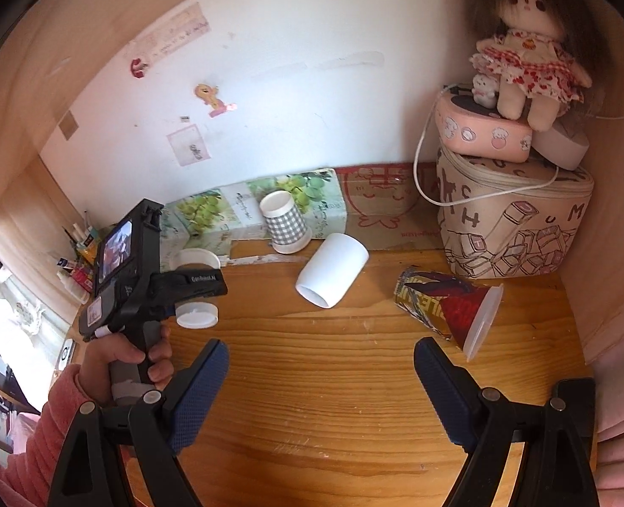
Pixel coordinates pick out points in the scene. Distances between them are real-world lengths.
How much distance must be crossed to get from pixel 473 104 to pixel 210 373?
1.068 feet

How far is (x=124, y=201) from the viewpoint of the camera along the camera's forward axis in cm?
50.6

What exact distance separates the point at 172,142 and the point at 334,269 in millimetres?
356

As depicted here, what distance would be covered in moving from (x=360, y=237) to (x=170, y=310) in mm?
297

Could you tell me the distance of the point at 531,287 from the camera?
0.873ft

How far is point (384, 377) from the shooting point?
0.856 feet

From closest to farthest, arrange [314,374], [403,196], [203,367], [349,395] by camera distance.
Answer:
[203,367], [349,395], [314,374], [403,196]

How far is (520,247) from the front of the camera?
0.808 feet

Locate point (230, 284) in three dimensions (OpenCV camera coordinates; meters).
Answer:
(-0.138, 0.052, 0.424)

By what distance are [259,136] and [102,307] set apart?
317 mm

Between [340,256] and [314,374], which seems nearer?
[314,374]

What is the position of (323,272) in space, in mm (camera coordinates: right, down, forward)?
(14, 23, 319)

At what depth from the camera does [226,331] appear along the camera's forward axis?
1.187 feet

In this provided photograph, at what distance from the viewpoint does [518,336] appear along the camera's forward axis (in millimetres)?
234

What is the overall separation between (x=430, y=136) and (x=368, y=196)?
0.144 meters

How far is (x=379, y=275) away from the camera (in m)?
0.356

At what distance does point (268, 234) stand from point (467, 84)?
16.12 inches

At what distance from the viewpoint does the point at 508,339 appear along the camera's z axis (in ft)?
0.778

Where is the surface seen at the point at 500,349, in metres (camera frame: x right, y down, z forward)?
(0.222, 0.110, 0.234)

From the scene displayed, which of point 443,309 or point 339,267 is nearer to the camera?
point 443,309

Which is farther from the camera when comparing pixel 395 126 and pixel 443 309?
pixel 395 126

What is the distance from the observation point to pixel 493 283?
0.956 ft

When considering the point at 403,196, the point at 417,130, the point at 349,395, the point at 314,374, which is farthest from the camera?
the point at 403,196
